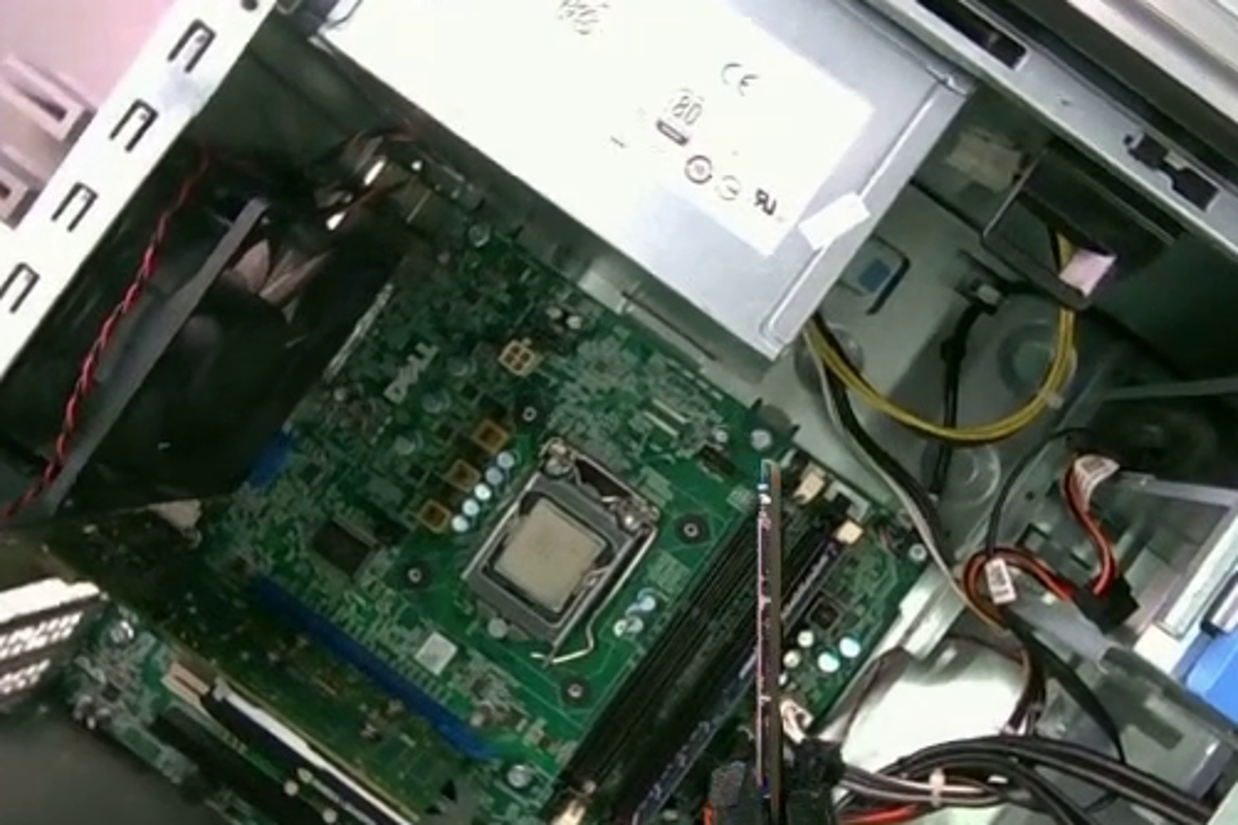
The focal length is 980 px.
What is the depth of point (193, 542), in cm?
36.8
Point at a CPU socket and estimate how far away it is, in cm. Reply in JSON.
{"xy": [572, 534], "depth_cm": 36.4}
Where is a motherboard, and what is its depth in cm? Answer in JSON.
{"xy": [446, 658], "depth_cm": 36.9}
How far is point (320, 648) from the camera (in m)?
0.351
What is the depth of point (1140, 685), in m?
0.323
